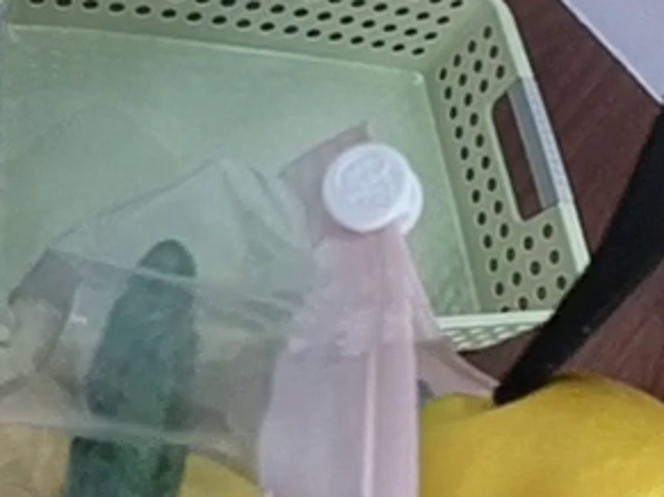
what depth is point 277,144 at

42.7 centimeters

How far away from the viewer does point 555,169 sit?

39.4 centimeters

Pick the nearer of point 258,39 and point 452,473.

point 452,473

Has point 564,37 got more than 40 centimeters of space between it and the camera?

yep

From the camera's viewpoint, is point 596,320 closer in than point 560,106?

yep

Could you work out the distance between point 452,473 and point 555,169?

30.2 centimeters

